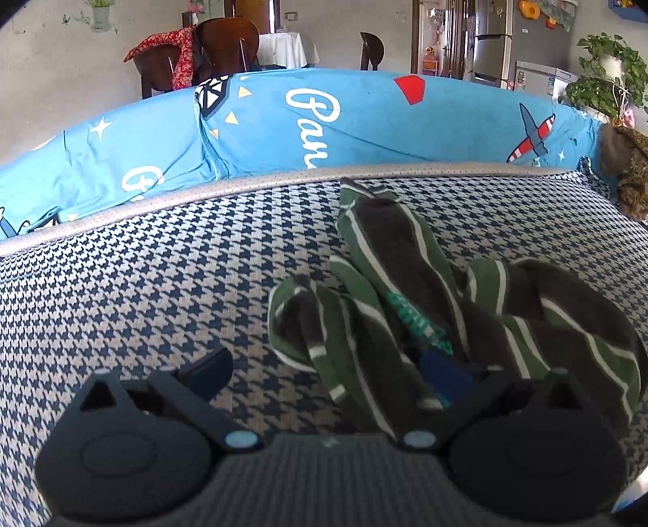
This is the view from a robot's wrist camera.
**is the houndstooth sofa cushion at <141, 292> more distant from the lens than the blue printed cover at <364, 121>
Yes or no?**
no

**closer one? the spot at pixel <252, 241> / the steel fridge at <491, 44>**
spot at pixel <252, 241>

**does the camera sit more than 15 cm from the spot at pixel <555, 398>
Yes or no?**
no

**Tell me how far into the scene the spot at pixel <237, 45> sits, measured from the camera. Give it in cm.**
107.6

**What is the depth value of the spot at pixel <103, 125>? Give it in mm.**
352

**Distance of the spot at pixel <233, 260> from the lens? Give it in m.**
0.319

